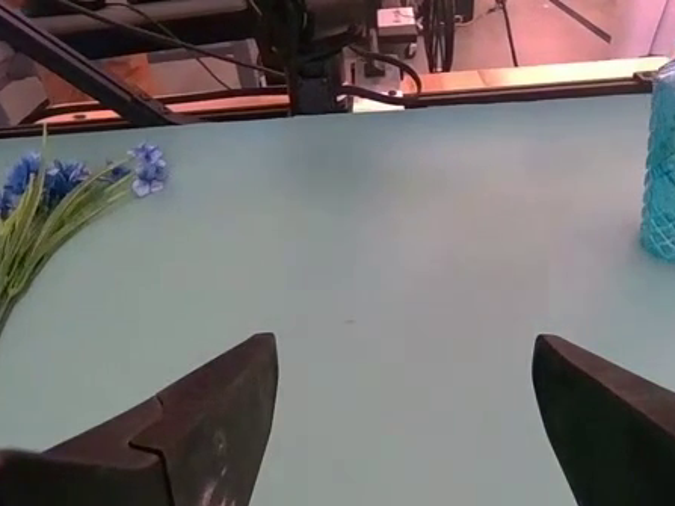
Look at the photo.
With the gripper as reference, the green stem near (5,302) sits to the left.
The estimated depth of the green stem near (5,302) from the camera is 33.3cm.
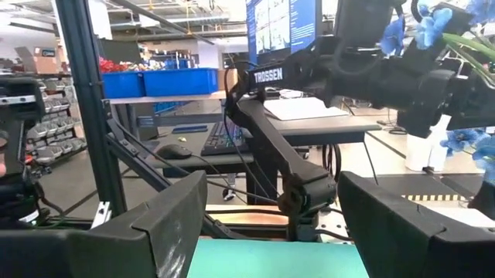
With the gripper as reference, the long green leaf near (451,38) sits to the right.
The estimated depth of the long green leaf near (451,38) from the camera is 21.9cm.
